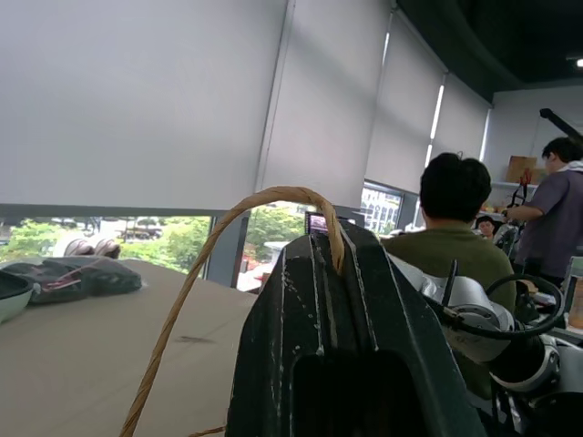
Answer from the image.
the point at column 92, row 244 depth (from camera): 1.15 m
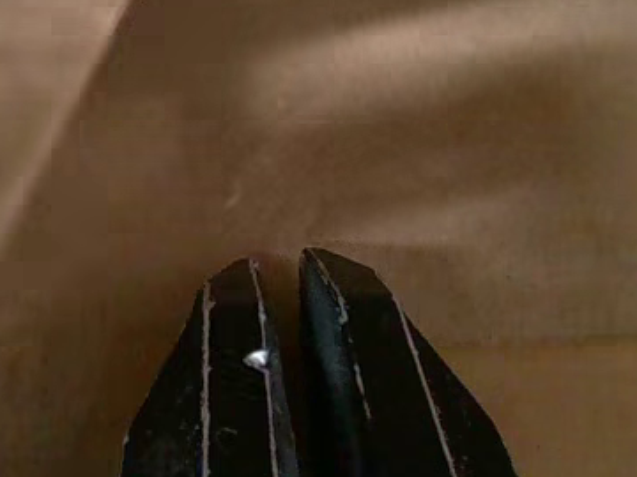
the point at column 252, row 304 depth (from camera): 0.08 m
